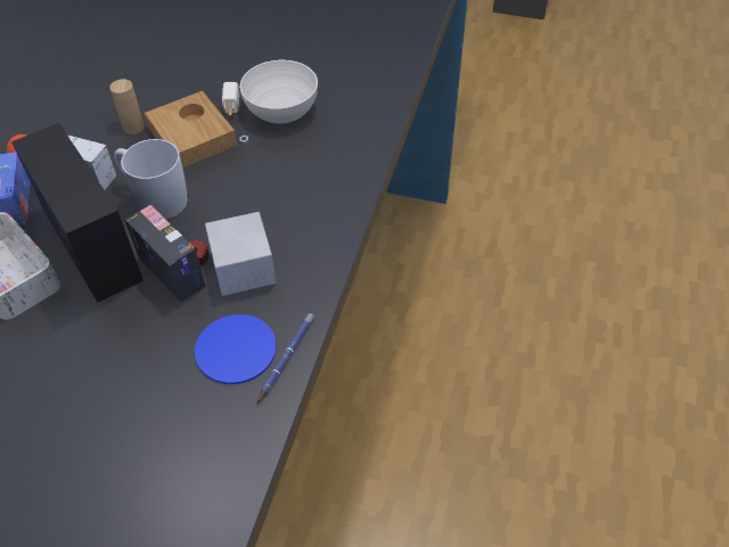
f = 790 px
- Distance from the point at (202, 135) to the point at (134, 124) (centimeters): 11.5cm
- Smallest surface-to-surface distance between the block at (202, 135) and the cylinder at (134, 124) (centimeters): 0.7cm
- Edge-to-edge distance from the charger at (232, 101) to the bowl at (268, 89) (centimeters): 1.3cm
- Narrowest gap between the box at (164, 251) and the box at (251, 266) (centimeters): 1.7cm
